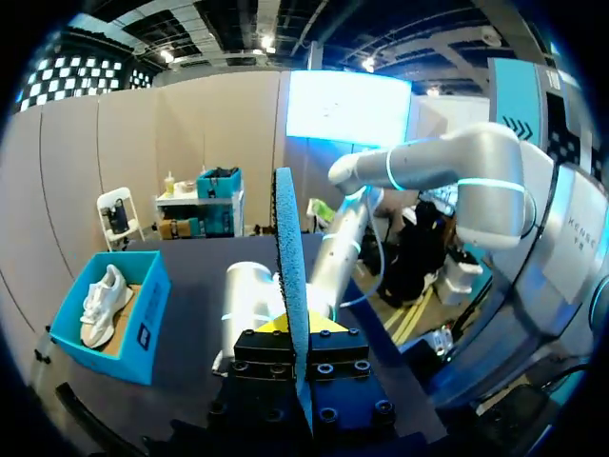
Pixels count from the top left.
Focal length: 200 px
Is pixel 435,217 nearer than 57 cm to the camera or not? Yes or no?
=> No.
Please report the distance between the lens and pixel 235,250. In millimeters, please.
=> ~794 mm.
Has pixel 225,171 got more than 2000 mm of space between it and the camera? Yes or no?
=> No.
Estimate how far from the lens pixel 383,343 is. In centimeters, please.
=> ~47.1 cm.
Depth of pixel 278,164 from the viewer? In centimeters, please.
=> ~206.6 cm.
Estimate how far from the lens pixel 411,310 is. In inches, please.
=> ~60.0 in.
